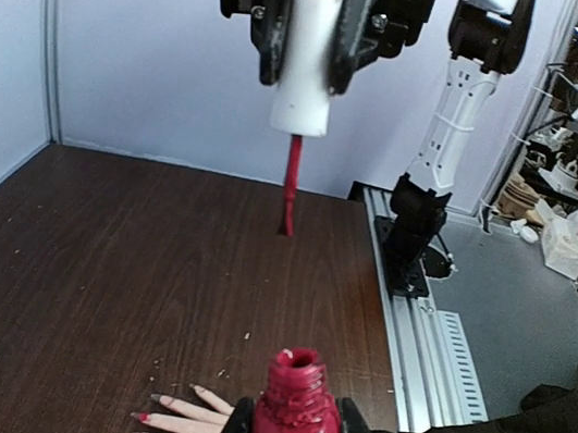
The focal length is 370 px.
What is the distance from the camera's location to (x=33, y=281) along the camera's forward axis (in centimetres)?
40.5

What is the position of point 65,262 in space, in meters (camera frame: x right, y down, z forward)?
(-0.313, 0.063, 0.447)

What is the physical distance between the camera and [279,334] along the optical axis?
43.7 cm

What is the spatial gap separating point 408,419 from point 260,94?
0.607 meters

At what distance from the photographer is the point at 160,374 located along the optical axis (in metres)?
0.355

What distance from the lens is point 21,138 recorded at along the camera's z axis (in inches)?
24.52

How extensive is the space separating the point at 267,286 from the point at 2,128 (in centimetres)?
59.9

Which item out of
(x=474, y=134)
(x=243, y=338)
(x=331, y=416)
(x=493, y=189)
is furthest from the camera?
(x=493, y=189)

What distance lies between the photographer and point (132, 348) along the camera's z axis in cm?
37.2

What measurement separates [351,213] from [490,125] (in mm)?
360

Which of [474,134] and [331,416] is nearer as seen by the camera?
[331,416]

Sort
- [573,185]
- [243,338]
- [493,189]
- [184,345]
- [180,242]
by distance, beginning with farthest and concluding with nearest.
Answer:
[573,185], [493,189], [180,242], [243,338], [184,345]

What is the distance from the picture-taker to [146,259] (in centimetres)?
49.2

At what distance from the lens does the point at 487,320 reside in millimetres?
518

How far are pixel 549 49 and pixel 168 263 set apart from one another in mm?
807

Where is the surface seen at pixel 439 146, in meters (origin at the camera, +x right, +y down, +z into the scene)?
(0.205, -0.097, 0.468)

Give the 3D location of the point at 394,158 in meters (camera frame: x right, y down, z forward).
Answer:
(0.227, -0.126, 0.762)

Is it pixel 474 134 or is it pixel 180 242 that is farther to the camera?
pixel 474 134

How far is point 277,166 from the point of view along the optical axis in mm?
777

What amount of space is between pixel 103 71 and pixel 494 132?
839 millimetres

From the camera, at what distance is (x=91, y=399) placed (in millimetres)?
308

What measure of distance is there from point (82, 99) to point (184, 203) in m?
0.378

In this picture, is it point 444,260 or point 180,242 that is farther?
point 444,260
